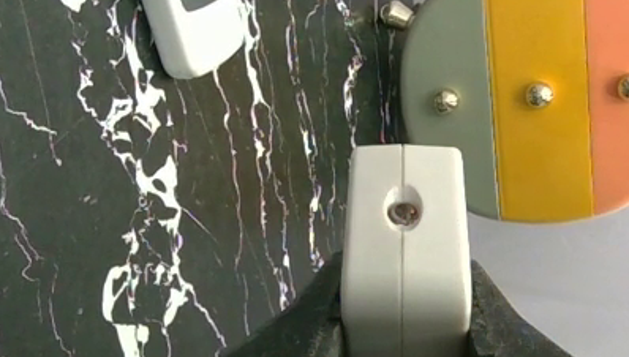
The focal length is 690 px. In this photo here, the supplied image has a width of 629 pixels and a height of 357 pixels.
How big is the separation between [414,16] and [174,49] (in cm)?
33.0

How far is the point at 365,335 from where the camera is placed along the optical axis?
109mm

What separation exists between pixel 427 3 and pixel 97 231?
0.389 metres

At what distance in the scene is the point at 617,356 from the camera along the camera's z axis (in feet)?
2.535

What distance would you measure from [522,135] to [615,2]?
5.08 inches

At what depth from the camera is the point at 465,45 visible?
558 millimetres

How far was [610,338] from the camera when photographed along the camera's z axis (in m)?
0.774

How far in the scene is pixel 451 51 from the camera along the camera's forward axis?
0.564m

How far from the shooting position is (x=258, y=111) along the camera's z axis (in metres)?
0.379

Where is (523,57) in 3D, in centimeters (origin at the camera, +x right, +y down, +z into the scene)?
(17.2, -9.9, 54.3)

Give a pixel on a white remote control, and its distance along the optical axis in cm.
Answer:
[405, 261], 10.8 cm

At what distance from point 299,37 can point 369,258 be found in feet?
1.132

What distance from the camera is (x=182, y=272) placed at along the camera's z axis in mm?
304

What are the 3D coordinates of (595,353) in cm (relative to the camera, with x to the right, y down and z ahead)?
(33.9, 21.2, 78.4)

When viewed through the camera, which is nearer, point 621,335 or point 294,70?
point 294,70

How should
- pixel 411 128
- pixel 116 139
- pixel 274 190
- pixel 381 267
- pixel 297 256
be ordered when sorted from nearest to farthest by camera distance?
pixel 381 267 → pixel 116 139 → pixel 274 190 → pixel 297 256 → pixel 411 128

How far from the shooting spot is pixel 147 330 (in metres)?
0.280
